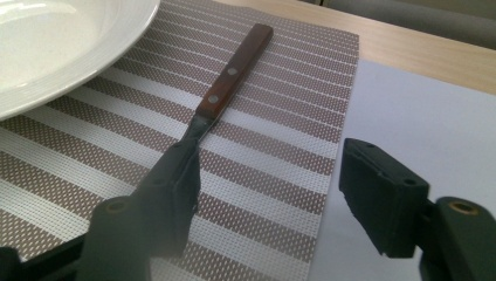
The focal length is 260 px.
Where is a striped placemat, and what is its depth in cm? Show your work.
Location: (83, 145)
Opposite edges: (24, 114), (332, 164)
Apparent span = √((332 - 24)² + (164 - 114)²) = 312 px
Actual span ≈ 17.9 cm
Distance = focal length · actual span / apparent span = 260 · 17.9 / 312 = 14.9 cm
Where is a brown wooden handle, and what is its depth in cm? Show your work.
Location: (218, 96)
Opposite edges: (227, 66), (245, 78)
Apparent span = √((245 - 227)² + (78 - 66)²) = 22 px
Actual span ≈ 1.4 cm
Distance = focal length · actual span / apparent span = 260 · 1.4 / 22 = 16.5 cm
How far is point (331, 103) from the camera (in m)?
0.164
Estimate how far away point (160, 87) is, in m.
0.165
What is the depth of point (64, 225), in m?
0.113
